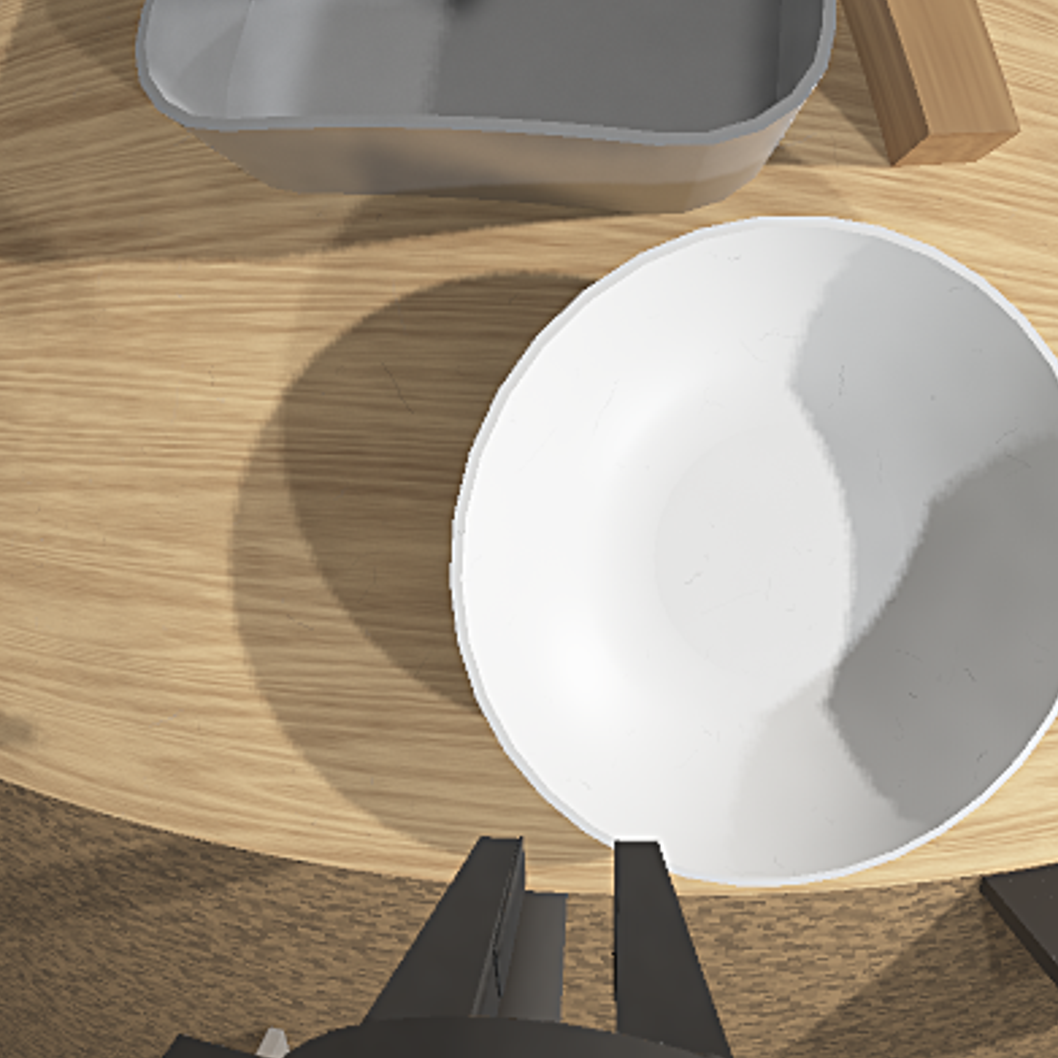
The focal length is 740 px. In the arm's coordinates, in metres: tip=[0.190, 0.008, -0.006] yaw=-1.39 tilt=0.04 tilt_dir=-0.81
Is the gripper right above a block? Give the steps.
Block: at (926, 58)
Where the gripper would land: (580, 694)
Offset right in the picture ≈ 0.104 m
Offset up in the picture ≈ 0.190 m
Picture right, in the arm's axes = (cos(yaw), sin(yaw)) = (cos(-1.39), sin(-1.39)) = (0.180, -0.984)
Picture up, in the arm's axes = (-sin(yaw), cos(yaw)) = (0.984, 0.180)
Move = offset right × picture right + offset up × picture up = 0.104 × (0.180, -0.984) + 0.190 × (0.984, 0.180) = (0.206, -0.068) m
Goal = tip + move = (0.190, 0.008) + (0.206, -0.068) = (0.396, -0.060) m
Length of the move = √(0.206² + (-0.068)²) = 0.217 m
Lined up (within 0.02 m)? 0.217 ≥ 0.02, so no
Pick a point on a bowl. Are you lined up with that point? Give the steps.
Bowl: at (777, 550)
Where the gripper would land: (580, 694)
Offset right in the picture ≈ 0.060 m
Offset up in the picture ≈ 0.040 m
Picture right, in the arm's axes = (cos(yaw), sin(yaw)) = (cos(-1.39), sin(-1.39)) = (0.180, -0.984)
Picture up, in the arm's axes = (-sin(yaw), cos(yaw)) = (0.984, 0.180)
Move = offset right × picture right + offset up × picture up = 0.060 × (0.180, -0.984) + 0.040 × (0.984, 0.180) = (0.050, -0.052) m
Goal = tip + move = (0.190, 0.008) + (0.050, -0.052) = (0.240, -0.044) m
Length of the move = √(0.050² + (-0.052)²) = 0.072 m
Lined up (within 0.02 m)? 0.072 ≥ 0.02, so no
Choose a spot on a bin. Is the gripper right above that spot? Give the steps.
Bin: at (510, 25)
Where the gripper would land: (580, 694)
Offset right in the picture ≈ -0.024 m
Offset up in the picture ≈ 0.210 m
Picture right, in the arm's axes = (cos(yaw), sin(yaw)) = (cos(-1.39), sin(-1.39)) = (0.180, -0.984)
Picture up, in the arm's axes = (-sin(yaw), cos(yaw)) = (0.984, 0.180)
Move = offset right × picture right + offset up × picture up = -0.024 × (0.180, -0.984) + 0.210 × (0.984, 0.180) = (0.202, 0.061) m
Goal = tip + move = (0.190, 0.008) + (0.202, 0.061) = (0.392, 0.069) m
Length of the move = √(0.202² + 0.061²) = 0.211 m
Lined up (within 0.02 m)? 0.211 ≥ 0.02, so no
